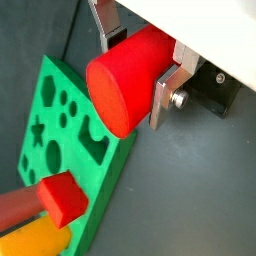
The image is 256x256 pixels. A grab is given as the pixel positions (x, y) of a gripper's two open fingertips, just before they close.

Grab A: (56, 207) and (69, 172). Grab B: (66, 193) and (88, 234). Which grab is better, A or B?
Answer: A

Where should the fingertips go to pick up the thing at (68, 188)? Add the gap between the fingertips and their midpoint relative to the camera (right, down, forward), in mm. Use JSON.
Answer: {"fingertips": [[55, 166], [76, 228]], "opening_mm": 86, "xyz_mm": [-99, 84, 259]}

